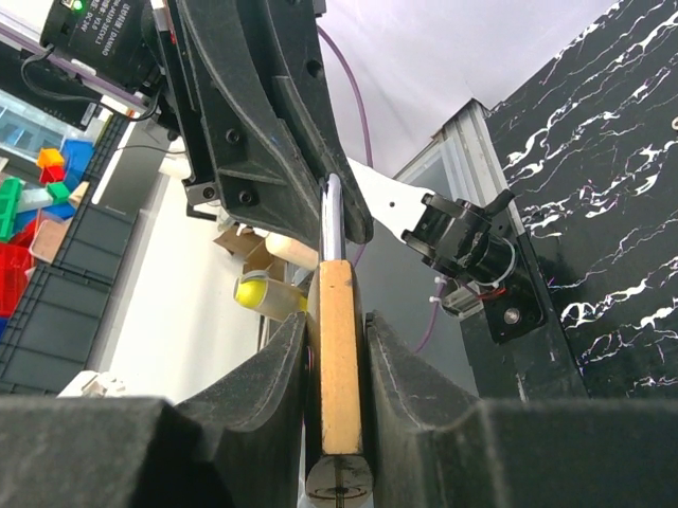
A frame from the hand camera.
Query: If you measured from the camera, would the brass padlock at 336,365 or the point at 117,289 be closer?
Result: The brass padlock at 336,365.
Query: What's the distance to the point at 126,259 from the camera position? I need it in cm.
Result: 241.5 cm.
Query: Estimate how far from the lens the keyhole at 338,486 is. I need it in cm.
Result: 9.8 cm.
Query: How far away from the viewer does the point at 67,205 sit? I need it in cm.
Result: 243.7 cm.
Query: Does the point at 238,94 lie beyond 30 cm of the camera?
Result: No.
